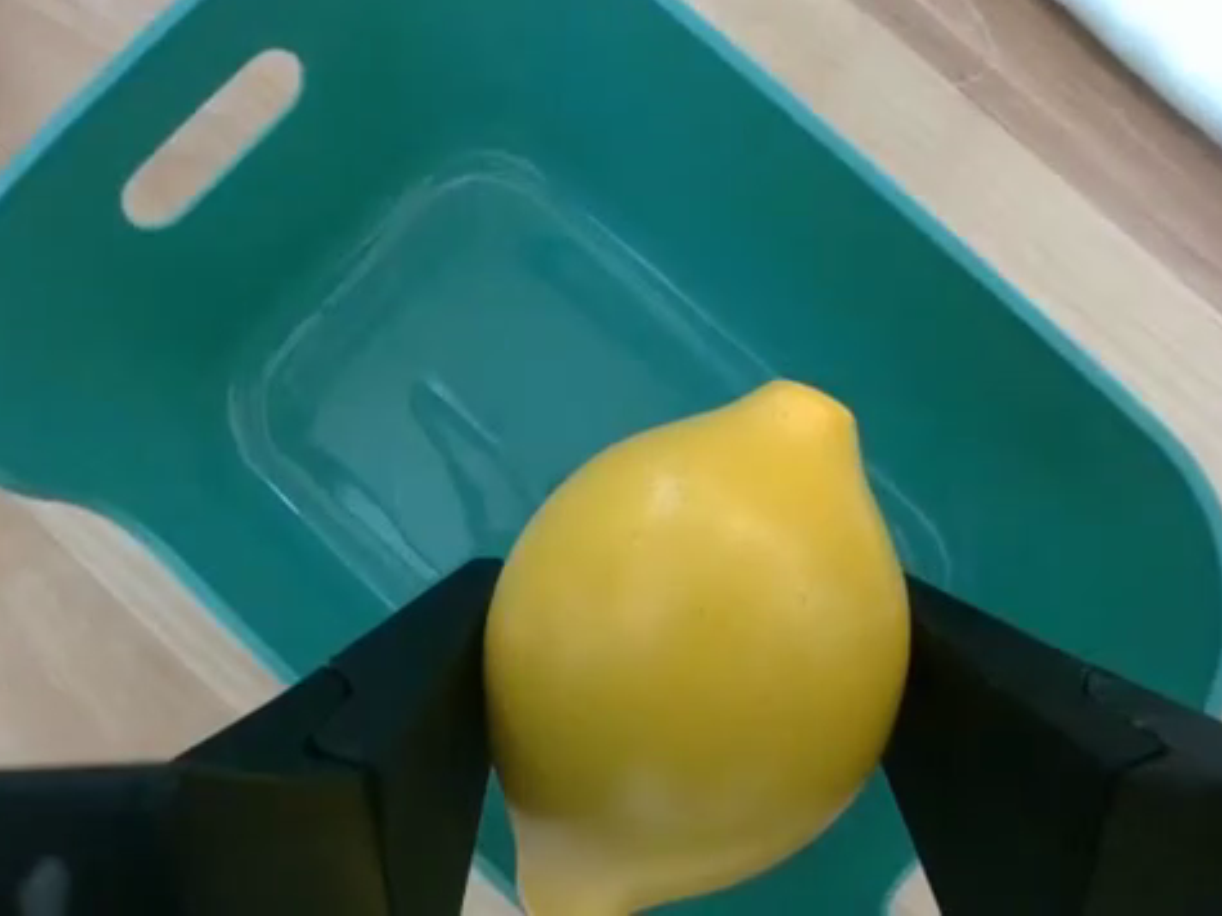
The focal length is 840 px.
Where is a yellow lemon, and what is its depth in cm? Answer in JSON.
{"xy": [701, 621], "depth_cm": 6.6}
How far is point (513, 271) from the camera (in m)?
0.16
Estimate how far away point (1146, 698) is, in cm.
7.0
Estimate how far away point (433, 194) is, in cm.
15.9
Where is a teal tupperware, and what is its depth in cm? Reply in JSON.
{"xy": [546, 232], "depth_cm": 15.9}
